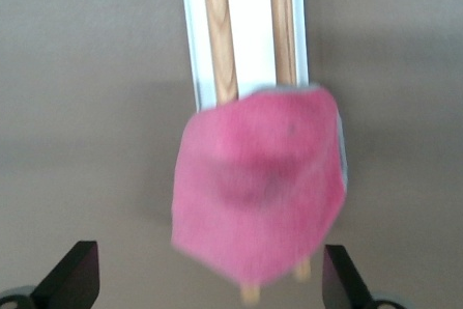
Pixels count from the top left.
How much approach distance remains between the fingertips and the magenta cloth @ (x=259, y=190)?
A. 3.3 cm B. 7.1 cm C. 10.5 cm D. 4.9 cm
C. 10.5 cm

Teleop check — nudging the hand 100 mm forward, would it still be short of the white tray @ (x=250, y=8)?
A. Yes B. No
A. Yes

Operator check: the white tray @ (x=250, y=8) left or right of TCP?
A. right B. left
A. right

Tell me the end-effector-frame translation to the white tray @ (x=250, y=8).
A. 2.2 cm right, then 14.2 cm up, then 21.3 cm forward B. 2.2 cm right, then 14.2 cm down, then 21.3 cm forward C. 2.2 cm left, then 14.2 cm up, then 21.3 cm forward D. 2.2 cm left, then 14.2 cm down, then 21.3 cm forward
A. 2.2 cm right, then 14.2 cm up, then 21.3 cm forward

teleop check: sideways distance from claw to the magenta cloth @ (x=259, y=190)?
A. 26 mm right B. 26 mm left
A. 26 mm right

